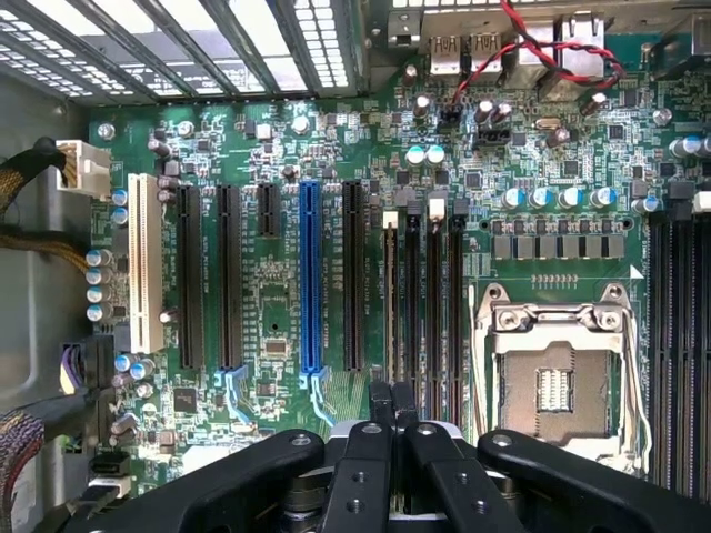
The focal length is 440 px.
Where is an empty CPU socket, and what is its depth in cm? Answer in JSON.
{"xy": [556, 383], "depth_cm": 20.6}
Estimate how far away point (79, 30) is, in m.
0.151
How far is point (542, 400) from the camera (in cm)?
20.6
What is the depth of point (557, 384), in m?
0.206
